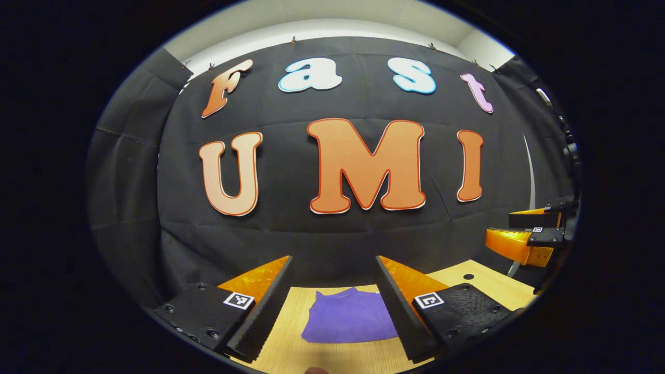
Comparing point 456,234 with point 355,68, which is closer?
point 355,68

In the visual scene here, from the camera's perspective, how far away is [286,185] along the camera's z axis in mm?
540

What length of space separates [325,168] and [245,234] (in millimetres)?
420

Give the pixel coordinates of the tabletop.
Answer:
(483, 283)

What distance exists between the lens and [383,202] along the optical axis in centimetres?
53.0

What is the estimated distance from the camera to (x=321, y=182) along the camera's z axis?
0.527 meters

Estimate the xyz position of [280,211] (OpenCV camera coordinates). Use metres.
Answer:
(-0.177, 0.077, 0.552)

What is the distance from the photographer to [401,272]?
0.102 metres

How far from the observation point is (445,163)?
19.92 inches

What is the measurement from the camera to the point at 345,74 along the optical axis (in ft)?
1.566

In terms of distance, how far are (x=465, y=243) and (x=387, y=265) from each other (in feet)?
2.576

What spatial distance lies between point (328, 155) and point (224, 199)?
0.448 meters

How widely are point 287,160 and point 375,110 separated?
36.3 centimetres

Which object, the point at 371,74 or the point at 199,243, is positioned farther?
the point at 199,243

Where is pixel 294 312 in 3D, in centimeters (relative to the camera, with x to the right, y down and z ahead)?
(-13.2, 48.9, 43.4)

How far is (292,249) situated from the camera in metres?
0.575

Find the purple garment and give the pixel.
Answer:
[350,319]

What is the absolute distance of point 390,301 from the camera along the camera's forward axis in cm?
8.0
